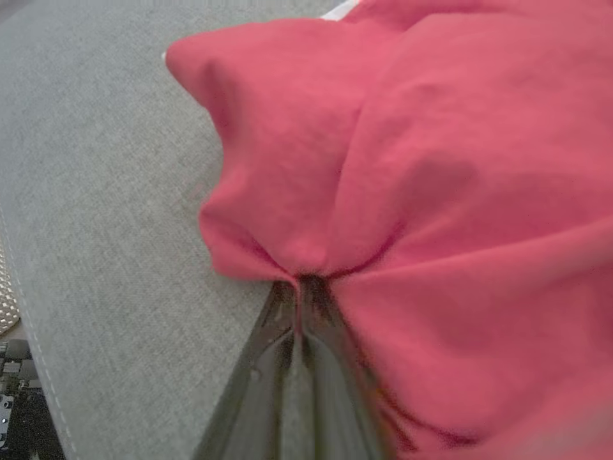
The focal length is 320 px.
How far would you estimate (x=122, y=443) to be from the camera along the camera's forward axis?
96mm

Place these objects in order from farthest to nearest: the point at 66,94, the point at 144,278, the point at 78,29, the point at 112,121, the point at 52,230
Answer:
the point at 78,29
the point at 66,94
the point at 112,121
the point at 52,230
the point at 144,278

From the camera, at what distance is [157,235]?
0.13 m

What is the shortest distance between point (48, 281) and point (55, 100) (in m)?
0.12

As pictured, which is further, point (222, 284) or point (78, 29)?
point (78, 29)

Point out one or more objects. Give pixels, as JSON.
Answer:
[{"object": "garment", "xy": [460, 160]}]

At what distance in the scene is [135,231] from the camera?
5.14 inches

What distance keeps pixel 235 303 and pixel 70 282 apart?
8.2 centimetres

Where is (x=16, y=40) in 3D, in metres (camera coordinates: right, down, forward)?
(-0.235, -0.155, 0.248)

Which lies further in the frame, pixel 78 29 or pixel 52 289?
pixel 78 29

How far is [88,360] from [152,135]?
4.13 inches

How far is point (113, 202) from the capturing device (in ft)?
0.46

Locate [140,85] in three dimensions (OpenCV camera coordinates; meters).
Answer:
(-0.092, -0.080, 0.177)

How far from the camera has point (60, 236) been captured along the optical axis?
0.14m

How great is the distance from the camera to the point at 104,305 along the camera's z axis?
120mm

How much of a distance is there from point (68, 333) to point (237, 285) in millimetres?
78

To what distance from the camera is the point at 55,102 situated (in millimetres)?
190

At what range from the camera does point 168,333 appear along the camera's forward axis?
0.351 ft
